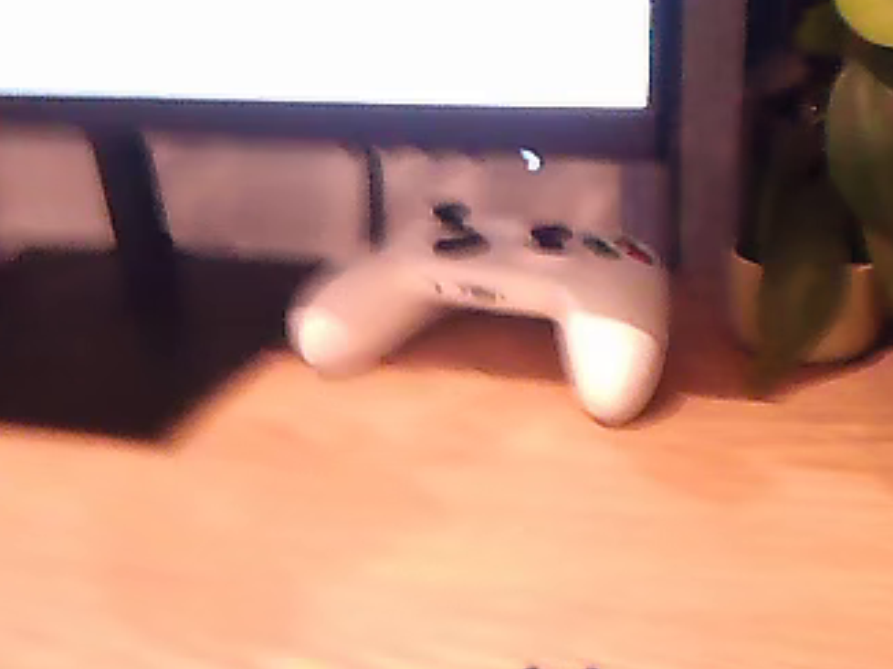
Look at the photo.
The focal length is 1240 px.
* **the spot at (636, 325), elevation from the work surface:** 3.6 cm
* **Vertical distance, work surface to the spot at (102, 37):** 14.3 cm
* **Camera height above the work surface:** 22.7 cm
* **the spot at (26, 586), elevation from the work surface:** 0.0 cm
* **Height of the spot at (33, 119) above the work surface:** 11.3 cm
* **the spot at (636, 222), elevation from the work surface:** 3.0 cm
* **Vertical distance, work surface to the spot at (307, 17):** 15.2 cm
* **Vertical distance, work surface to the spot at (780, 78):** 11.1 cm
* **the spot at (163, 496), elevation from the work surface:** 0.0 cm
